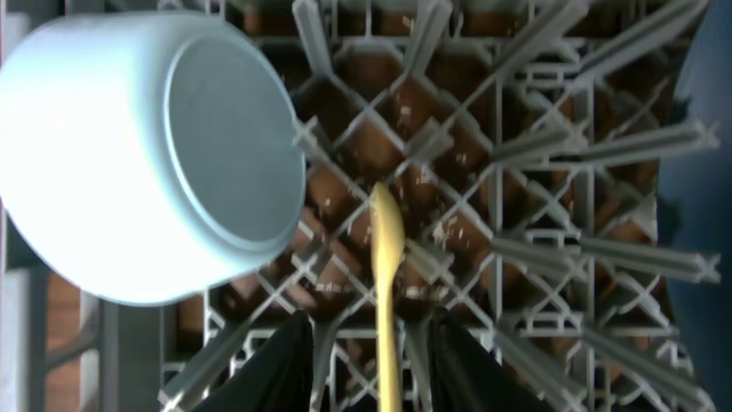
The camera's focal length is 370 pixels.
How far must I push the gripper forward so the fingertips line up with the yellow spoon? Answer in centimeters. Answer in JSON.
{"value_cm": 9.4}

What lateral offset do the fingertips have to make up to be aligned with the yellow spoon? Answer in centimeters. Answer in JSON. Positive means right.
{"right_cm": 1.2}

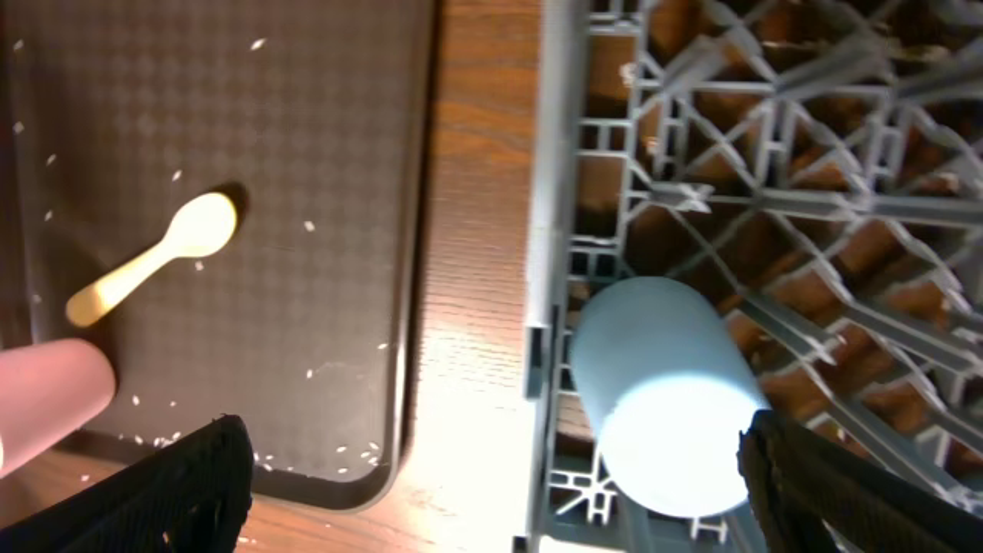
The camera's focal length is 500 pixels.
How far must I push the gripper forward so the fingertips line up with the yellow spoon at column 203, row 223? Answer in centimeters. Answer in JSON.
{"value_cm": 22.2}

What lateral offset do the fingertips have to make up to be aligned with the black tray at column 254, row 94? Answer in centimeters. Answer in JSON. Use signs: + is right.
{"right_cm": -14.1}

